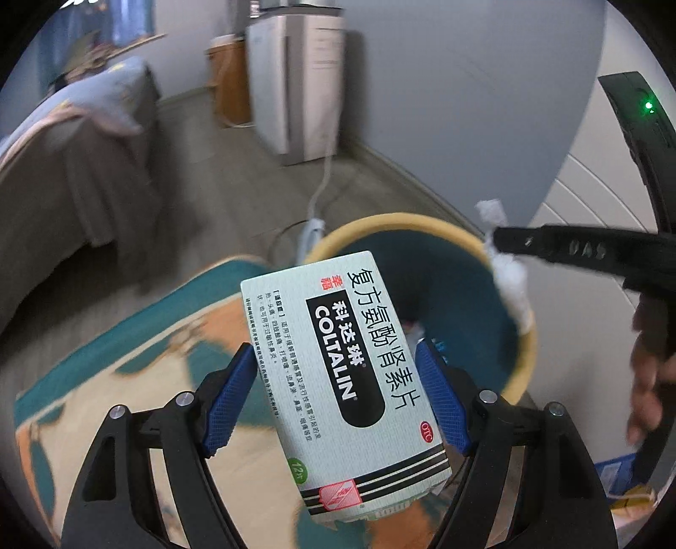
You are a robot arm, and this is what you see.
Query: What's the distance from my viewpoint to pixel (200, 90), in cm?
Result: About 199.3 cm from the camera.
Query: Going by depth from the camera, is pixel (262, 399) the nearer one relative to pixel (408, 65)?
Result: Yes
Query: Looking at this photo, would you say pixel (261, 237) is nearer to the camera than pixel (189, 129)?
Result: Yes
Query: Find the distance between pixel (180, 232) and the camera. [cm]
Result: Roughly 64.4 cm.
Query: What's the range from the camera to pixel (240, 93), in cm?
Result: Depth: 104.6 cm.
